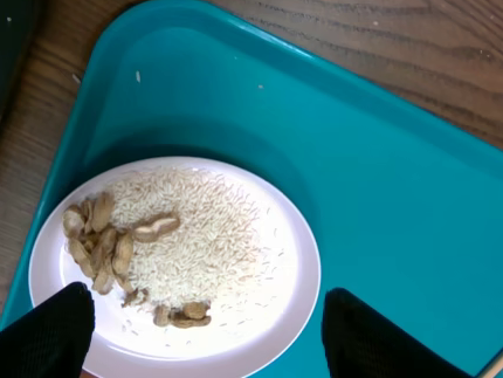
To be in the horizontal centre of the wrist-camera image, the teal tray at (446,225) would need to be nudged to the left.
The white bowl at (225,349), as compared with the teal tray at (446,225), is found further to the left in the image.
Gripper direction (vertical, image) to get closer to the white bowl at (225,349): down.
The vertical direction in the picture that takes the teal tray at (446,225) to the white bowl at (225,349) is down.
